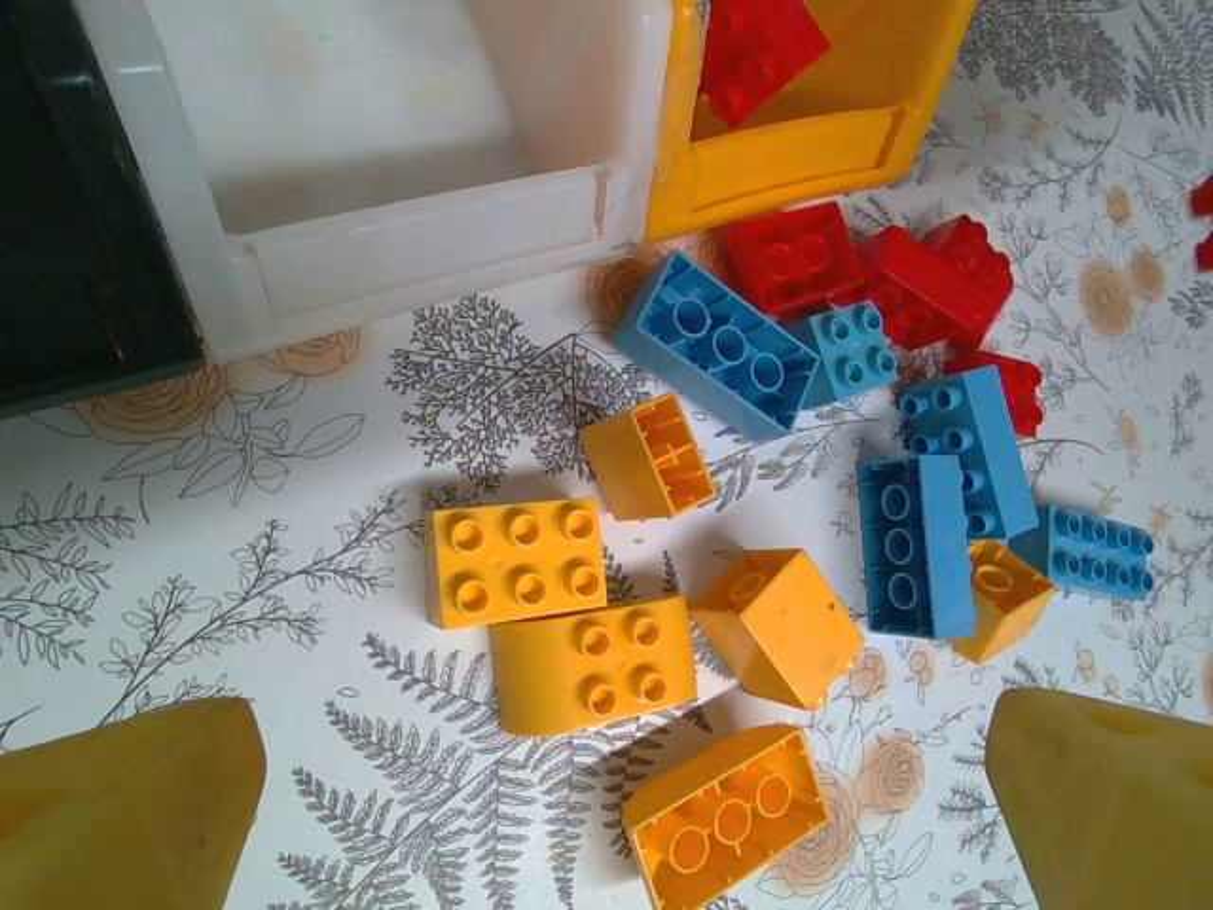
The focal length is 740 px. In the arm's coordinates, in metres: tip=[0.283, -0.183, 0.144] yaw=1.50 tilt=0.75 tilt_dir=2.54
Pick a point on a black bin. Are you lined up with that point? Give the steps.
Black bin: pixel (76, 249)
Spot straight below the gripper: (432, 652)
Error right in the image: about -0.080 m
Error up in the image: about 0.084 m
Image right, in the arm's axes = (cos(yaw), sin(yaw)) = (cos(1.50), sin(1.50)) = (0.071, 0.997)
Image up, in the arm's axes = (-sin(yaw), cos(yaw)) = (-0.997, 0.071)
Move = error right * image right + error up * image up = -0.080 * (0.071, 0.997) + 0.084 * (-0.997, 0.071) = (-0.089, -0.074) m
Goal = tip + move = (0.283, -0.183) + (-0.089, -0.074) = (0.194, -0.257) m
Distance to move = sqrt((-0.089)^2 + (-0.074)^2) = 0.116 m
Lined up (within 0.02 m)? 0.116 >= 0.02, so no
